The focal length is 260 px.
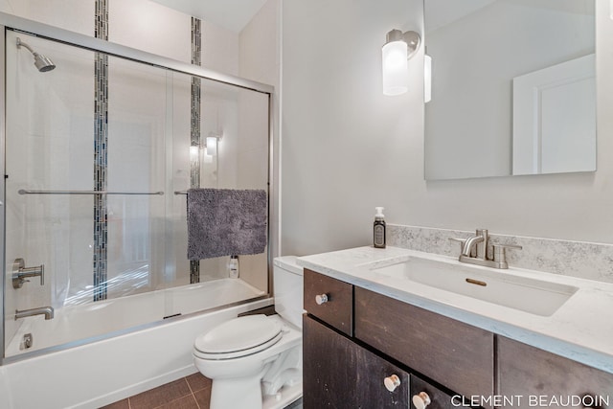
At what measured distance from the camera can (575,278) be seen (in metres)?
0.73

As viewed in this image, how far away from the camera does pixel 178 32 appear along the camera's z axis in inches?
89.5

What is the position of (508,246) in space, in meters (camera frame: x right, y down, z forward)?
(0.63, 0.13, 0.82)

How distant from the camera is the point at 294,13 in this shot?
6.08ft

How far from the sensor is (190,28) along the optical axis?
2322 mm

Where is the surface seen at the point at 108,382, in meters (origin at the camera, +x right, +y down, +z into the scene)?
(-1.06, 0.95, 1.42)

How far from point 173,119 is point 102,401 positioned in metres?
1.83

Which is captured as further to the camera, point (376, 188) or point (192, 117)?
point (192, 117)

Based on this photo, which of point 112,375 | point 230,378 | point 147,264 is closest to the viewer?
point 230,378

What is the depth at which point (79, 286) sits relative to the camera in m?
1.81

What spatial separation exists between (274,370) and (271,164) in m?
1.35

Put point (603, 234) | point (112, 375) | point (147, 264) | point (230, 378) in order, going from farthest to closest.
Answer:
point (147, 264)
point (112, 375)
point (230, 378)
point (603, 234)

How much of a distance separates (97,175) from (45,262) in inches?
24.6

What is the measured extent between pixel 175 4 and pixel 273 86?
1095 mm

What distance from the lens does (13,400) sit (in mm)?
1210

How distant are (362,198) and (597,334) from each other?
3.29 feet

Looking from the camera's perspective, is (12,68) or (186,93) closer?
(12,68)

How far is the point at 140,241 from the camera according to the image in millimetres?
1991

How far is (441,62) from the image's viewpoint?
106 cm

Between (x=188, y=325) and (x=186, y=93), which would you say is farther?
(x=186, y=93)

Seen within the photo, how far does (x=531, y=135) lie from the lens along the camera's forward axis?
0.85 meters

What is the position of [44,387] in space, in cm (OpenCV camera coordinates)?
(-126, 88, 127)

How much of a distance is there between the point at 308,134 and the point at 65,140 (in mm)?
1612
